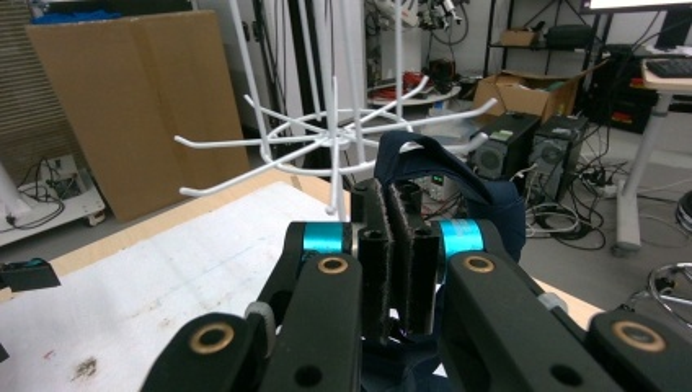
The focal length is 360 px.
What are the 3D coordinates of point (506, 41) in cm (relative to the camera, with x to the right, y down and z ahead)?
(127.5, -121.6, 279.1)

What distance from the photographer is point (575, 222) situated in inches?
58.11

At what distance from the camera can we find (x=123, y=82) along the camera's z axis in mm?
1586

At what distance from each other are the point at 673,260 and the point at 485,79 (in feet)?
5.494

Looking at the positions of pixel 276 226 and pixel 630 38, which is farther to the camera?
pixel 630 38

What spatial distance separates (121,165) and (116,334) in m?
1.611

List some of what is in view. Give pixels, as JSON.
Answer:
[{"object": "white wire hook stand", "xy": [343, 139]}]

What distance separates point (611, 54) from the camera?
2203mm

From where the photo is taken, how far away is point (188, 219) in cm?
56.6

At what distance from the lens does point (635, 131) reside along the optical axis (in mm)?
2280

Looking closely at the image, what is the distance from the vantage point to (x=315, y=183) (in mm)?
648

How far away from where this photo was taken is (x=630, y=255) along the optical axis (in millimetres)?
1315

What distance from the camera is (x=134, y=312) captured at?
1.276ft

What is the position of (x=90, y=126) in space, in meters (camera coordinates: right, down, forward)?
(-1.135, -0.306, 1.566)

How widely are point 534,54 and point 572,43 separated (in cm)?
40.1

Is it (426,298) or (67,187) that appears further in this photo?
(67,187)

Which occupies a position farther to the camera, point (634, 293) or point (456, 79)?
point (456, 79)

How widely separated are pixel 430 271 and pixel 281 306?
3.4cm
